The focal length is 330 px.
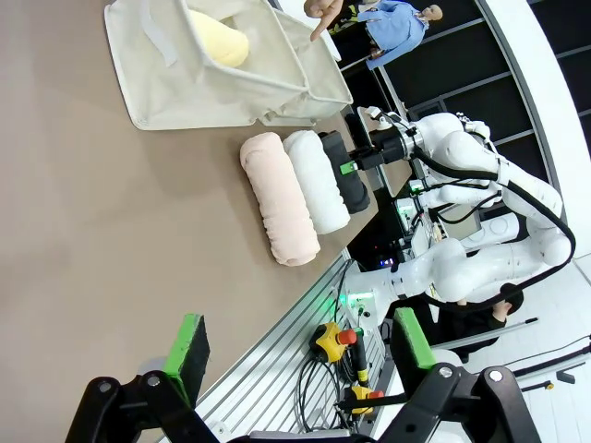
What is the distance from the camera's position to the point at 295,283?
571mm

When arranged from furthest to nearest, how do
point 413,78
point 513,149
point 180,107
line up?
point 413,78, point 513,149, point 180,107

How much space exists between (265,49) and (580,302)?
347.8 cm

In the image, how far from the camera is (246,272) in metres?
0.473

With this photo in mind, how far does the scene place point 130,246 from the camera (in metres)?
0.326

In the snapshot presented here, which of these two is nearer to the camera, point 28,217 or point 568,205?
point 28,217

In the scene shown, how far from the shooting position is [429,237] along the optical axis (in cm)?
261.1

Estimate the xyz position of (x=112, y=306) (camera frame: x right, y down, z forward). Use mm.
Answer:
(-178, 78, 286)

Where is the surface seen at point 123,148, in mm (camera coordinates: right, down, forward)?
(-200, -91, 347)

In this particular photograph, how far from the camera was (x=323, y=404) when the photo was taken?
77.0 cm

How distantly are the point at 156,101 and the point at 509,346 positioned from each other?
3.145 m

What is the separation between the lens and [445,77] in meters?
3.823

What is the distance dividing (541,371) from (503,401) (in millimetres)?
720

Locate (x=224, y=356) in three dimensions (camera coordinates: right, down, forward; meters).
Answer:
(-0.087, 0.161, 0.388)

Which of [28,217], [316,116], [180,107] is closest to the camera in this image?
[28,217]

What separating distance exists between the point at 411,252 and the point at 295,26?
1.686m

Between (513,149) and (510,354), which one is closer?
(510,354)

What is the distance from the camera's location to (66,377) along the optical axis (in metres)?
0.220

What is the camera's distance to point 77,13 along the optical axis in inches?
12.20

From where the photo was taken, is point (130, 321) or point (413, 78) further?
point (413, 78)

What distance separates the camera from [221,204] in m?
0.471

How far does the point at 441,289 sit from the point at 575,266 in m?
3.508

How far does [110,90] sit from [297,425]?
732mm
